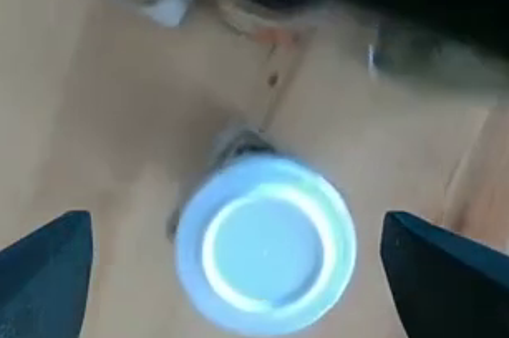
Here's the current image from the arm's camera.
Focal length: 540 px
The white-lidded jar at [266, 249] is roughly 1.8 in across.
